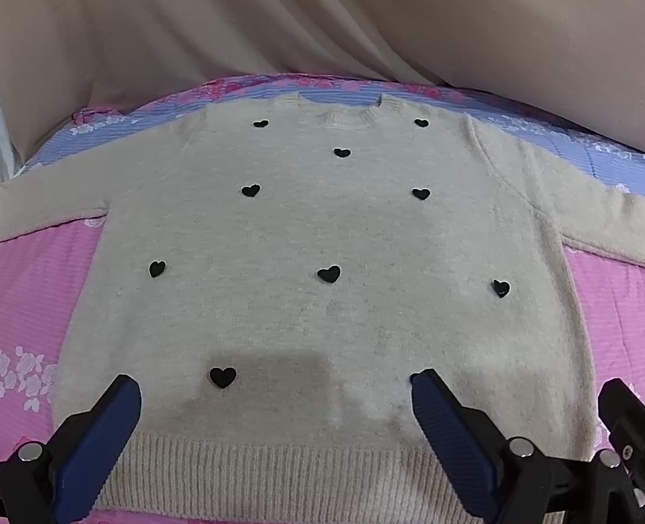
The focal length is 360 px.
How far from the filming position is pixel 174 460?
0.216 meters

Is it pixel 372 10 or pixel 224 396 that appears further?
pixel 372 10

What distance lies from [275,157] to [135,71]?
1.279 ft

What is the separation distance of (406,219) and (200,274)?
8.22 inches

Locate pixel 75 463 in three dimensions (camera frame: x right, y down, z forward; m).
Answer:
(-0.057, 0.048, 0.060)

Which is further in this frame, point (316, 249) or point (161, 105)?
point (161, 105)

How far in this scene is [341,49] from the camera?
532mm

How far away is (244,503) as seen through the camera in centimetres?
20.1

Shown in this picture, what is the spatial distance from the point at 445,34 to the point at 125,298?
21.75 inches

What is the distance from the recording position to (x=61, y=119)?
0.527 metres

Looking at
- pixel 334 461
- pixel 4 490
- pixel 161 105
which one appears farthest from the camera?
pixel 161 105

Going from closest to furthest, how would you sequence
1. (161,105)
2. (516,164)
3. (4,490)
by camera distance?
(4,490) → (516,164) → (161,105)

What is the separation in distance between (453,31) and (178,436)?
600 millimetres

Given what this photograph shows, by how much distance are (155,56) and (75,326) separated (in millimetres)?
509

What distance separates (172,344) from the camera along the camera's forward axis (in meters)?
0.273

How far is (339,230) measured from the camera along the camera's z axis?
0.349 meters

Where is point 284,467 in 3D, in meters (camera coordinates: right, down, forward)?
(-0.023, 0.142, 0.219)

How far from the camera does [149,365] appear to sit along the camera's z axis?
260 mm

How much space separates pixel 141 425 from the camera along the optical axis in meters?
0.229

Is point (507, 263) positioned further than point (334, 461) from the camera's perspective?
Yes

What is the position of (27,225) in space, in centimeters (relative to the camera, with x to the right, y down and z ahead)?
(-40.5, -5.7, 37.0)

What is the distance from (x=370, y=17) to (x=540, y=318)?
47.4cm

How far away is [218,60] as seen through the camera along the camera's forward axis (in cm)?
55.7
